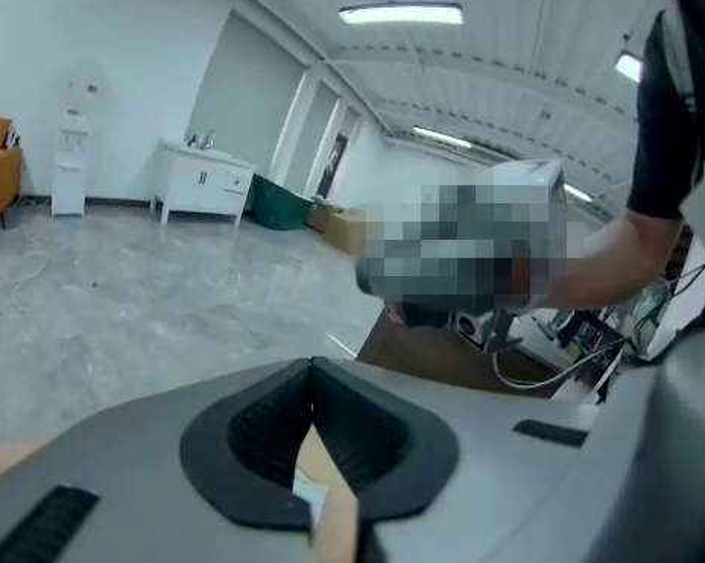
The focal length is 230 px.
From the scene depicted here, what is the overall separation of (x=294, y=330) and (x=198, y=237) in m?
1.368

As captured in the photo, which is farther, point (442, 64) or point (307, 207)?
point (307, 207)

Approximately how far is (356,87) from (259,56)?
1936 mm

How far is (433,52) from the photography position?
6.336 ft

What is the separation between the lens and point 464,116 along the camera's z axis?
3.272 meters

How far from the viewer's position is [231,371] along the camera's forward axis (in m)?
0.941

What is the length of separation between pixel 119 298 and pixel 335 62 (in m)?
3.920

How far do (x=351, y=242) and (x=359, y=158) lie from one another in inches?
98.79

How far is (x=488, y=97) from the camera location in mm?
2457

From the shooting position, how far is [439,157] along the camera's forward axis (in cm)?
454.8

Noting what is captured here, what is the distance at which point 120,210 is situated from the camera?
1.498 meters

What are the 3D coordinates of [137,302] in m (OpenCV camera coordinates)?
(-1.130, 0.155, 0.907)

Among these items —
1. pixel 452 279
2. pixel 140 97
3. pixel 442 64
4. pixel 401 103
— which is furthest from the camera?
pixel 401 103

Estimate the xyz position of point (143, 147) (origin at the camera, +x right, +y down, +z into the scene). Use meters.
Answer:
(-2.043, -1.301, 1.446)

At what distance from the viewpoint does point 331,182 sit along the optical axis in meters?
4.701

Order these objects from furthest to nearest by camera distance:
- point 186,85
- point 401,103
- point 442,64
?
point 401,103
point 442,64
point 186,85

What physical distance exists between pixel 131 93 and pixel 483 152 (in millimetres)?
5520

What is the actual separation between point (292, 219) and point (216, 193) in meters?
1.263

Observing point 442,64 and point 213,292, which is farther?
point 442,64

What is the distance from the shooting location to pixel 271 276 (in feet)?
6.107

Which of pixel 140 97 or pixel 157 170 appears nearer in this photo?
pixel 140 97

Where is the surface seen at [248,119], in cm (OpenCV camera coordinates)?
(-130.8, -213.6, 233.8)

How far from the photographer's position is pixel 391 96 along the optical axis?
11.434 ft
